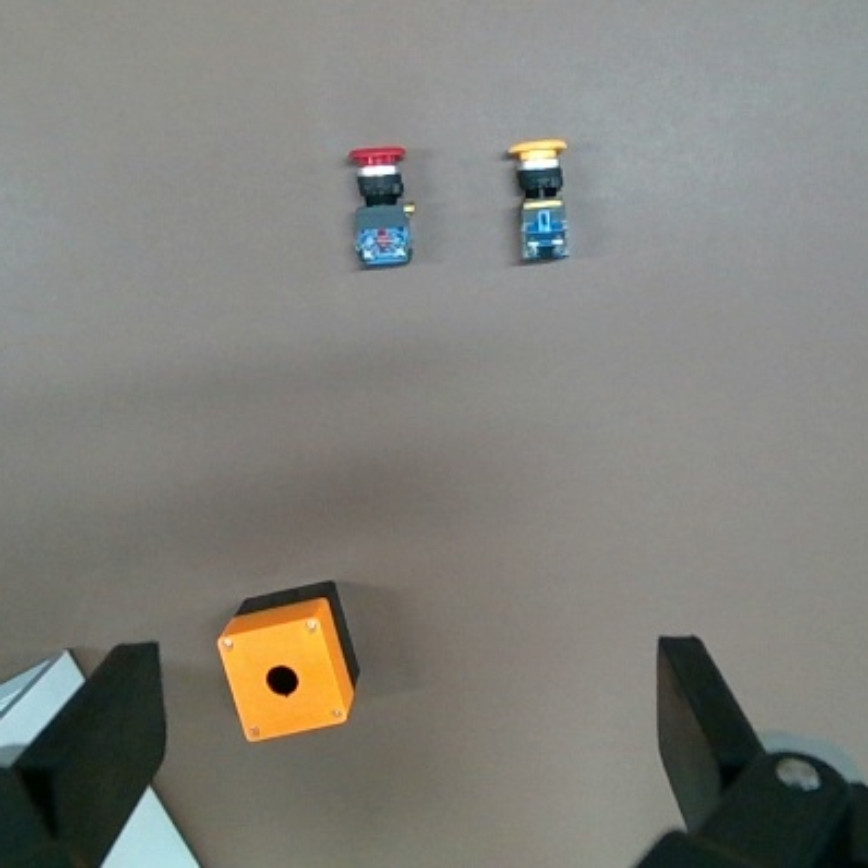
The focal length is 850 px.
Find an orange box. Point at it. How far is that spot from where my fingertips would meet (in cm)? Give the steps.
Where the fingertips would meet: pixel (409, 655), depth ~ 16.4 cm
Orange box: pixel (282, 648), depth ~ 56.6 cm
Forward = object depth - fingertip depth = 56.6 - 16.4 = 40.2 cm
Right of the fingertips ~ -11.2 cm
Down from the fingertips ~ 14.3 cm
Distance = sqrt(forward**2 + right**2 + down**2) = sqrt(40.2**2 + (-11.2)**2 + 14.3**2) = 44.1 cm
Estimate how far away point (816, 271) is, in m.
0.58
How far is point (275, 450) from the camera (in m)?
0.61
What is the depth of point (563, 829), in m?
0.65
